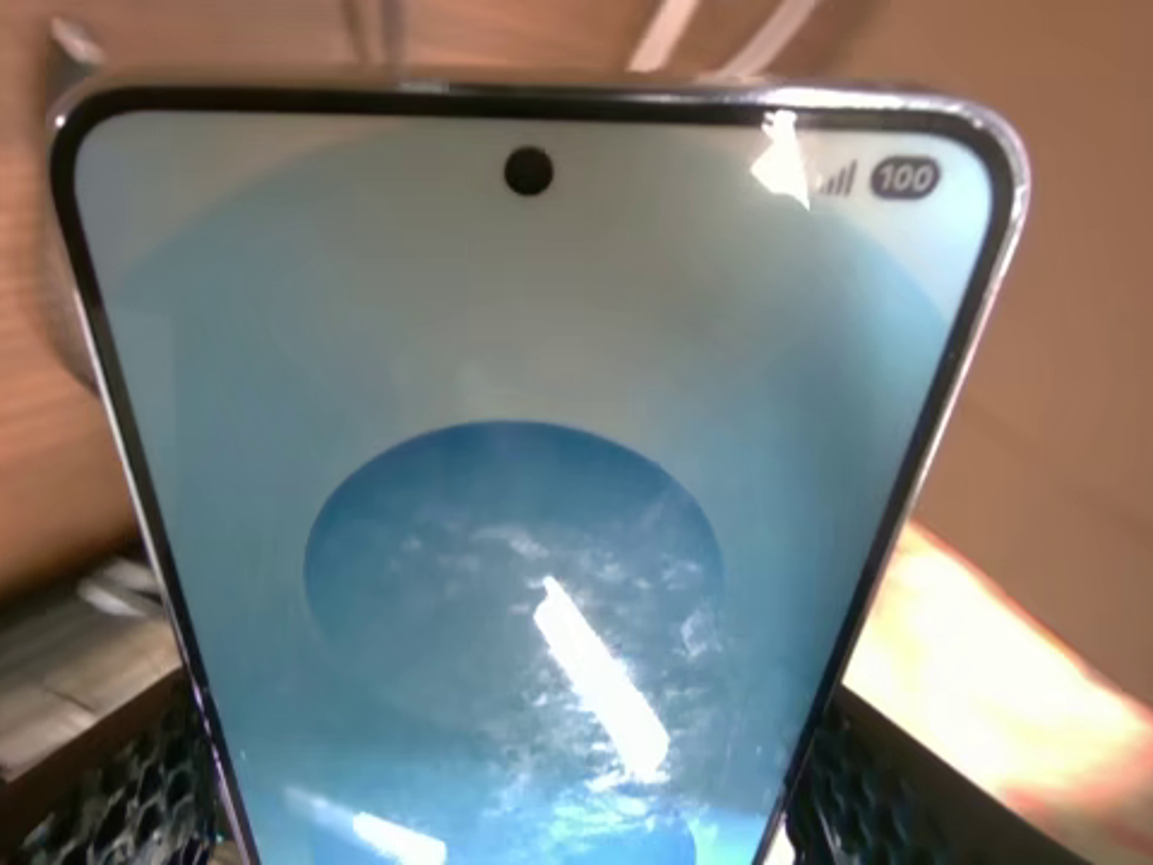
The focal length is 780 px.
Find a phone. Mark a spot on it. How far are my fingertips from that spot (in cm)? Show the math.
Where the fingertips would meet: pixel (500, 710), depth ≈ 9.5 cm
Phone: pixel (532, 337), depth ≈ 6.3 cm
Forward = object depth − fingertip depth = 6.3 − 9.5 = -3.2 cm
Right of the fingertips ≈ 0.3 cm
Down from the fingertips ≈ -4.2 cm
Straight-line distance = √(forward² + right² + down²) = √((-3.2)² + 0.3² + (-4.2)²) = 5.3 cm
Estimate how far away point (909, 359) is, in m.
0.062
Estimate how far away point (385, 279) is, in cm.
6.1
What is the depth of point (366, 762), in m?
0.090
